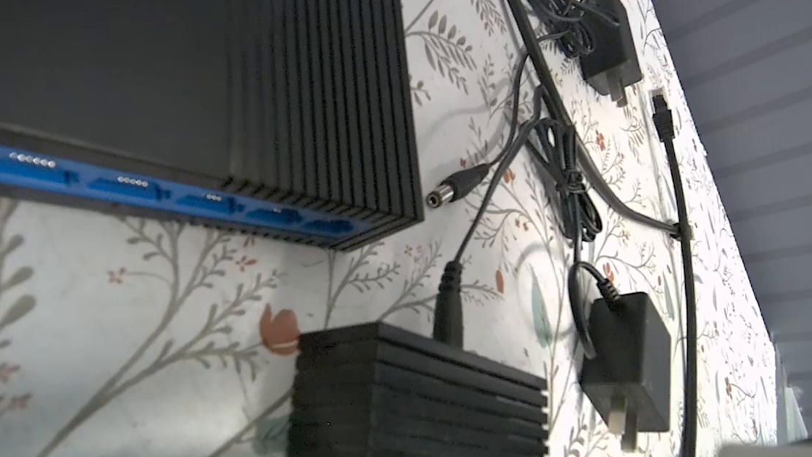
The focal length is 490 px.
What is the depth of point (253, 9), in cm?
9.3
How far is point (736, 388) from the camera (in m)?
0.43
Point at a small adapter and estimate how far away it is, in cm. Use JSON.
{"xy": [626, 376], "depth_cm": 20.7}
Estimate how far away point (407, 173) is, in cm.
11.4
